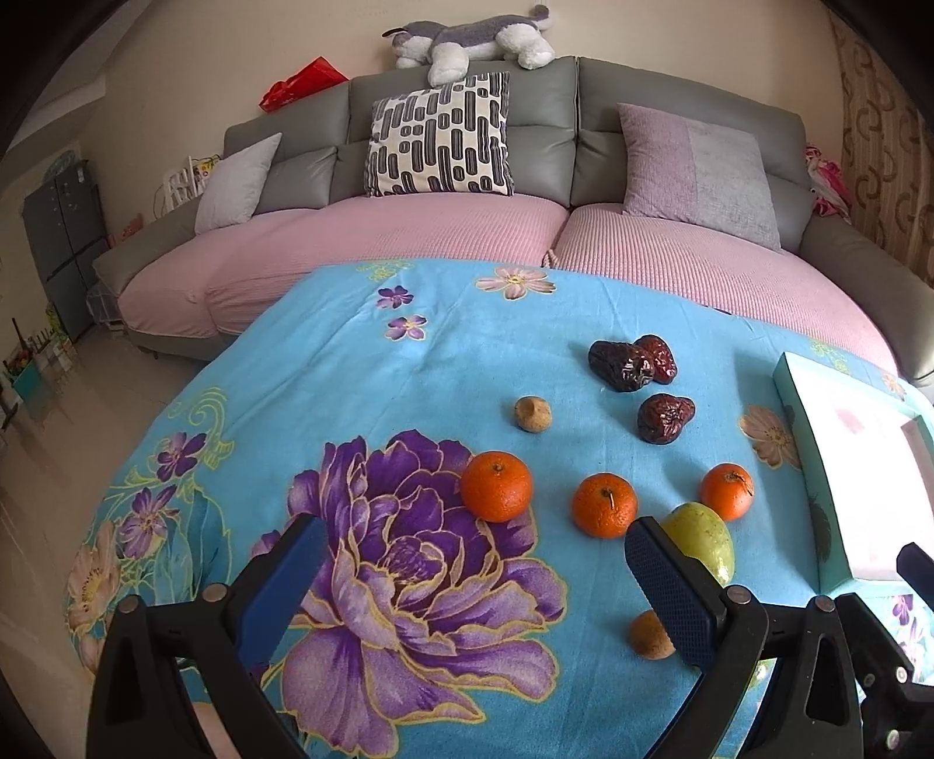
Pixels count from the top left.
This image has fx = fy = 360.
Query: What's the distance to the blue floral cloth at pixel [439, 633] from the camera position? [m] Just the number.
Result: 0.146
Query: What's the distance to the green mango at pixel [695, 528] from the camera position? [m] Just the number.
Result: 0.147
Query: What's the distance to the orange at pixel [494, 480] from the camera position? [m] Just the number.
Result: 0.178
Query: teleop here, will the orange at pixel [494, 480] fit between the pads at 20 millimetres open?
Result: No
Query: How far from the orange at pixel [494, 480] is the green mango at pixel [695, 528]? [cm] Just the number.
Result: 10.7
